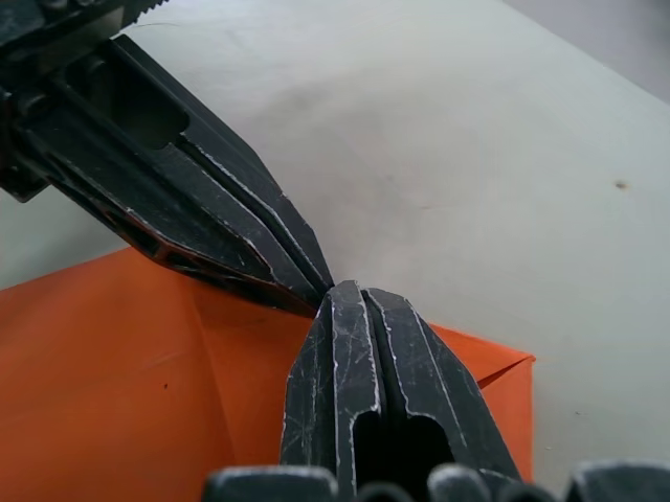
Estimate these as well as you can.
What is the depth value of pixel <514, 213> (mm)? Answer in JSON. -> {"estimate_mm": 135}
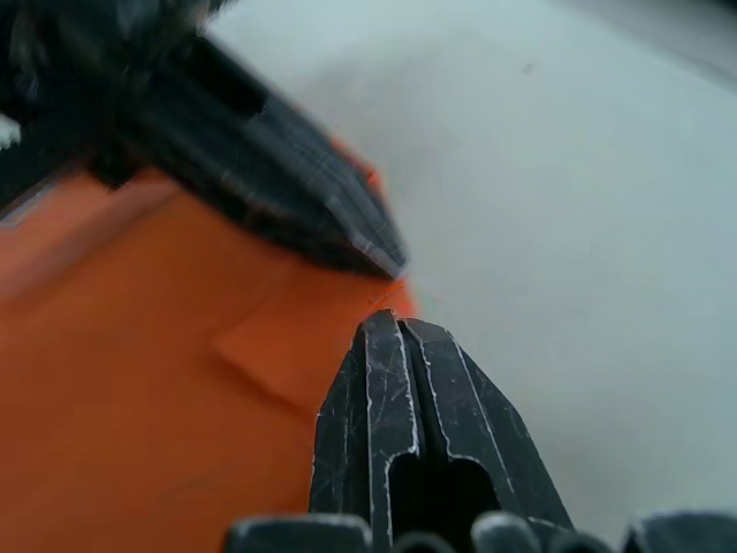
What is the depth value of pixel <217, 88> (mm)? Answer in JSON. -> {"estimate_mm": 105}
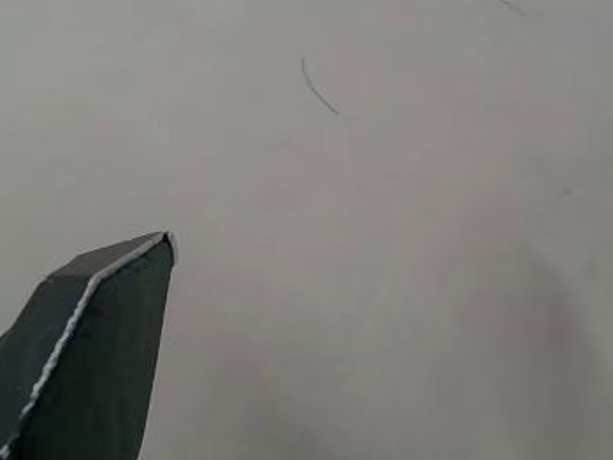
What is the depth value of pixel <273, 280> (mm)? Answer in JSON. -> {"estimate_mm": 133}
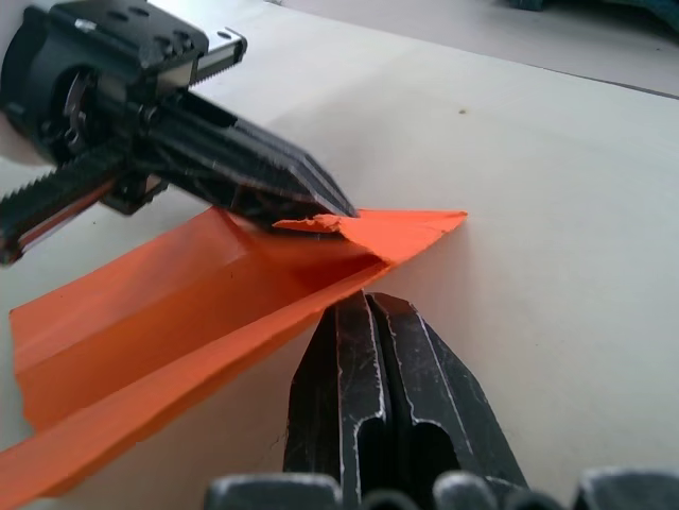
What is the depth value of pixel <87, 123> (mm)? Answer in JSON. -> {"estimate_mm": 125}
